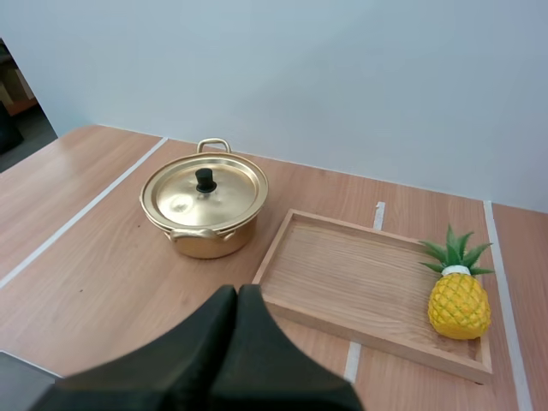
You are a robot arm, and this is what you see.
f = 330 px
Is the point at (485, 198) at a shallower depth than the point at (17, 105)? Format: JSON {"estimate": true}
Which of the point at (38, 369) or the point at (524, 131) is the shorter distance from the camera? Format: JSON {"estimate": "point at (38, 369)"}
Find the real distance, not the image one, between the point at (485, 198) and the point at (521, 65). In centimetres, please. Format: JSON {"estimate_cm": 21.2}
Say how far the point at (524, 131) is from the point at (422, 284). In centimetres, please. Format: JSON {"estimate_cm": 26.4}
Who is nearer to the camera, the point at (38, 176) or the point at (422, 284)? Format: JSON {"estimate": "point at (422, 284)"}
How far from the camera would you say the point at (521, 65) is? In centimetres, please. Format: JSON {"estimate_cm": 41.0}
